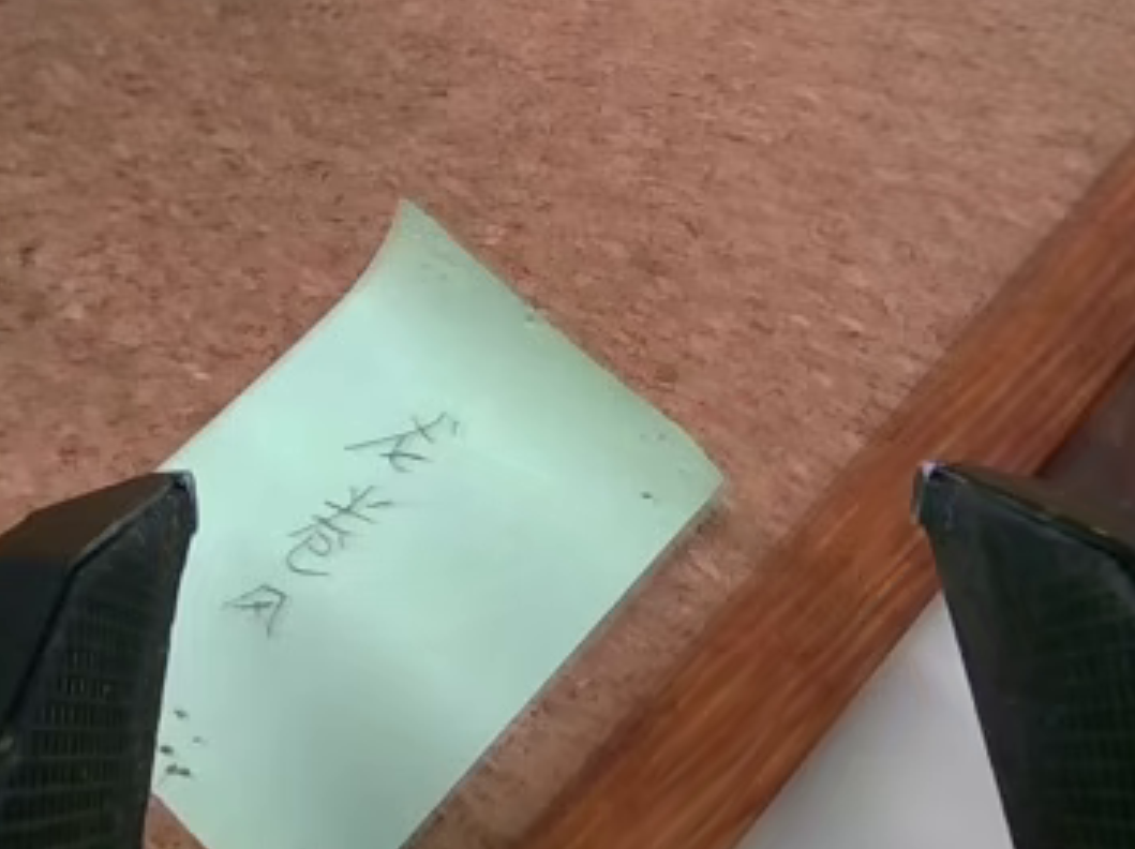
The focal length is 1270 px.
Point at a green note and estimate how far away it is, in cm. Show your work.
Position in the image: (435, 493)
Edges: (203, 431), (520, 713)
Size in pixels = √((520 − 203)² + (713 − 431)²) = 424 px
Real size ≈ 5.0 cm
Depth = focal length × real size ÷ size in pixels = 1270 × 5.0 ÷ 424 = 15.0 cm
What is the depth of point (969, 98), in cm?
18.6
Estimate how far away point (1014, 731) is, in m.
0.089
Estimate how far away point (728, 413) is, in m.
0.162
